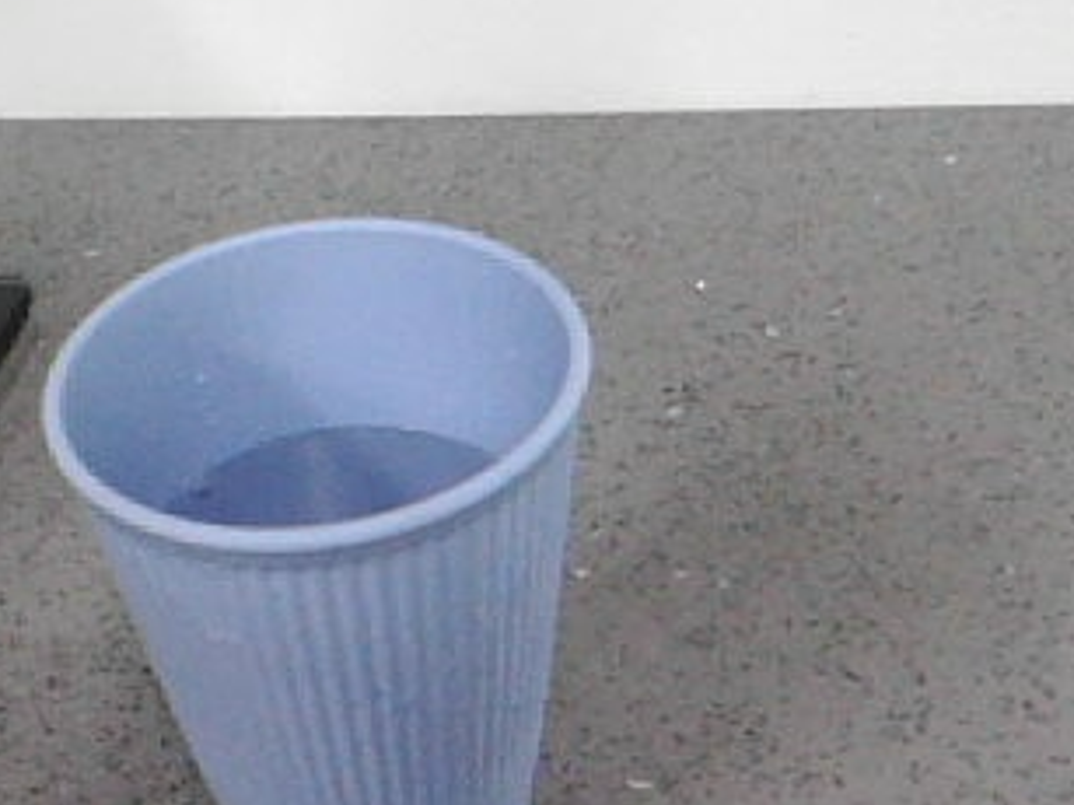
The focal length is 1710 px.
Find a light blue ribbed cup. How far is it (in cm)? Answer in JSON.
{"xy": [334, 554], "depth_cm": 22.7}
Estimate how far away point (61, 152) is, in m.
0.55
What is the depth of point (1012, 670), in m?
0.34
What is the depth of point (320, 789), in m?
0.27
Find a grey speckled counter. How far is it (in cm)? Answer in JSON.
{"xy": [946, 505], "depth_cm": 37.7}
